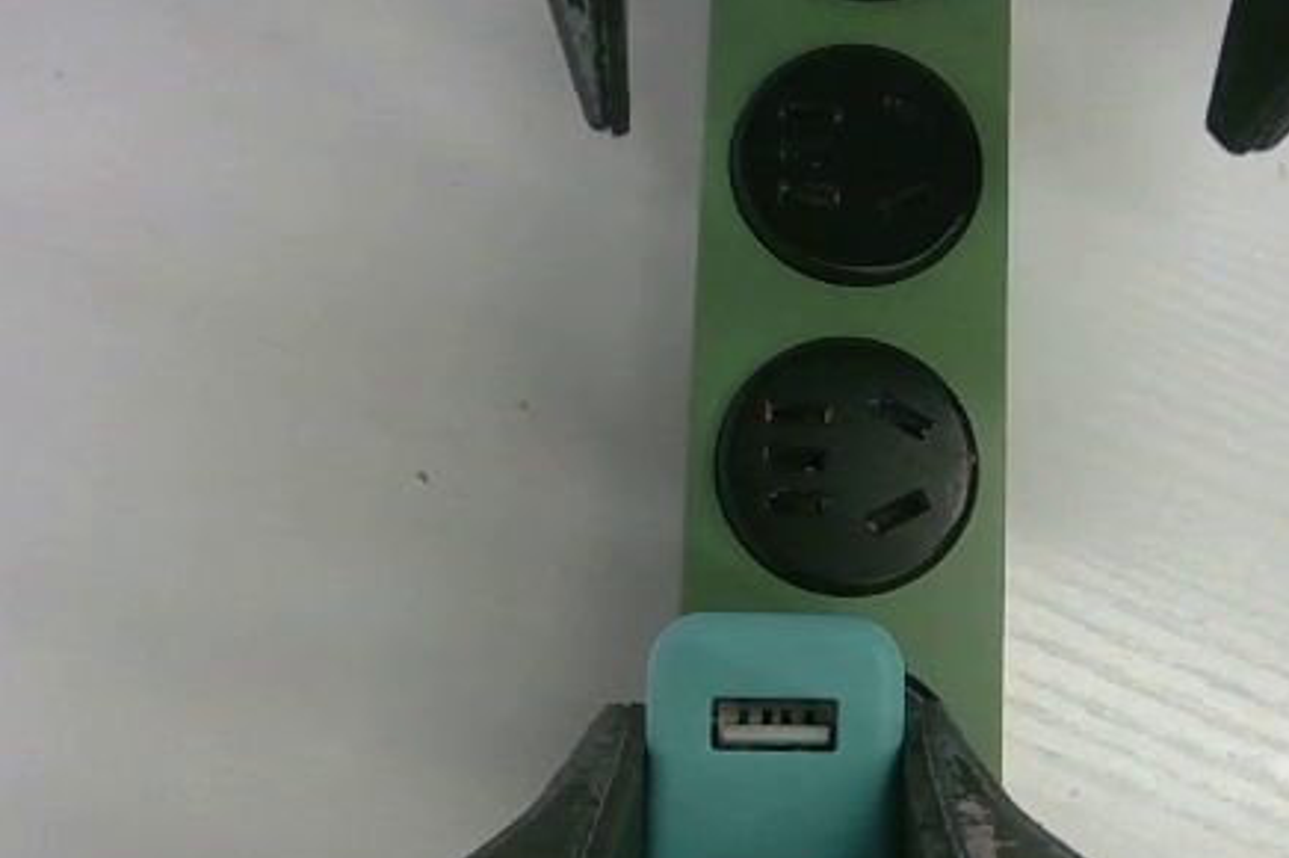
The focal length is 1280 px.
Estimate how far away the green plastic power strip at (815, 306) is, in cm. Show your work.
True span ≈ 4.2 cm
Edges: (699, 305), (1004, 309)
Apparent span = √((1004 - 699)² + (309 - 305)²) = 305 px
Distance from the camera = focal length · true span / apparent span = 1280 · 4.2 / 305 = 17.6 cm
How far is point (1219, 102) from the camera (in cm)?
17.2
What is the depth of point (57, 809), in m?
0.197
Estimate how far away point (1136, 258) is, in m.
0.227
